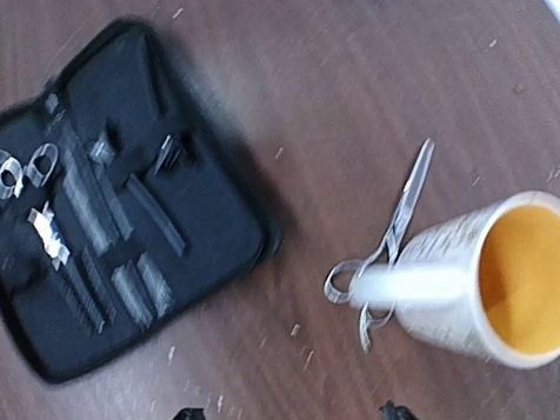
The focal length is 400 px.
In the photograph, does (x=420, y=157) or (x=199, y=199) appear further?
(x=420, y=157)

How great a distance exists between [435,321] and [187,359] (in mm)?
169

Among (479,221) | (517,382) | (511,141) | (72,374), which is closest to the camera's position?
(479,221)

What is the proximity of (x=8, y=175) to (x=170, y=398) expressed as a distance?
0.21 metres

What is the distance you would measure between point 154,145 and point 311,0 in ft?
0.64

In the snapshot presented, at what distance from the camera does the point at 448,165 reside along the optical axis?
0.30 m

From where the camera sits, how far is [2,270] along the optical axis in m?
0.26

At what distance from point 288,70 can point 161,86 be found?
0.342 feet

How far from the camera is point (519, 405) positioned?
27.0cm

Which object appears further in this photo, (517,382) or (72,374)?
(517,382)

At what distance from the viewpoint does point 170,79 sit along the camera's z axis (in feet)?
0.89

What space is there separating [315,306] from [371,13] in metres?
0.26

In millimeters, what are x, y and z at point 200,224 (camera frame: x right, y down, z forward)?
(-53, 9, 262)

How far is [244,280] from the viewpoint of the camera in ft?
0.91

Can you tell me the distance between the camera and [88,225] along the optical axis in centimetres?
26.9

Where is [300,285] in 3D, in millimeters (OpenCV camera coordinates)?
(15, 53, 279)

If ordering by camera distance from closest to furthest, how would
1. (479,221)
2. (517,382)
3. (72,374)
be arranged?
(479,221) → (72,374) → (517,382)

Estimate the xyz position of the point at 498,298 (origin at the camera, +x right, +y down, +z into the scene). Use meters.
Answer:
(0.155, 0.063, 0.250)

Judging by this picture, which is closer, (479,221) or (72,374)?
(479,221)

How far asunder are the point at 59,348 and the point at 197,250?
0.429ft

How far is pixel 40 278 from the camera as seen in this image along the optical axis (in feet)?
0.85

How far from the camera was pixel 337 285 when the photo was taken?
0.921 ft

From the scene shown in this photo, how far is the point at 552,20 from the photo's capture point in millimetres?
354
